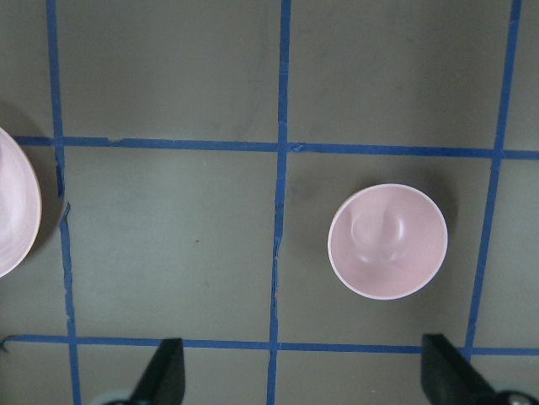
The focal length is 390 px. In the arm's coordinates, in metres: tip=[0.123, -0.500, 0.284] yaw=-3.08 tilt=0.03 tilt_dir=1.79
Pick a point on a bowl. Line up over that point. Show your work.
Bowl: at (388, 231)
Where the gripper would land: (282, 220)
Offset right in the image ≈ 0.121 m
Offset up in the image ≈ -0.016 m
Image right, in the arm's axes = (cos(yaw), sin(yaw)) = (cos(-3.08), sin(-3.08)) = (-0.998, -0.062)
Image up, in the arm's axes = (-sin(yaw), cos(yaw)) = (0.062, -0.998)
Move = offset right · image right + offset up · image up = 0.121 · (-0.998, -0.062) + (-0.016) · (0.062, -0.998) = (-0.122, 0.008) m
Target = tip + move = (0.123, -0.500) + (-0.122, 0.008) = (0.001, -0.492) m
Length of the move = √((-0.122)² + 0.008²) = 0.122 m
Lined up already (within 0.02 m)? 0.122 ≥ 0.02, so no
